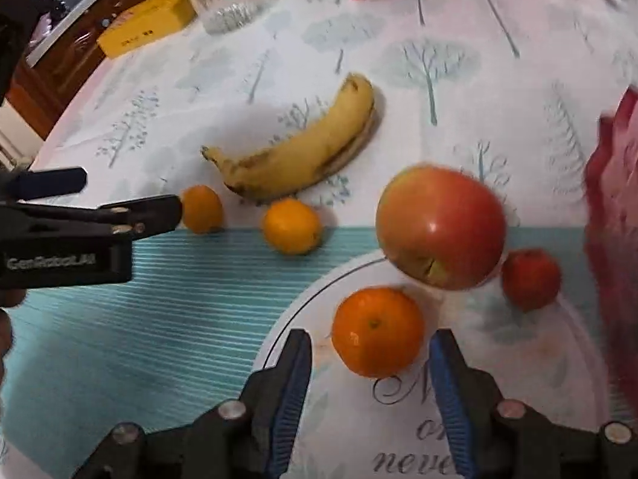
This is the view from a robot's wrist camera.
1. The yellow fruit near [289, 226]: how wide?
0.037 m
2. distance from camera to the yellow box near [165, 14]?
0.416 m
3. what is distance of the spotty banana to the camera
0.233 m
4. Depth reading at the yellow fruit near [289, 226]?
0.211 m
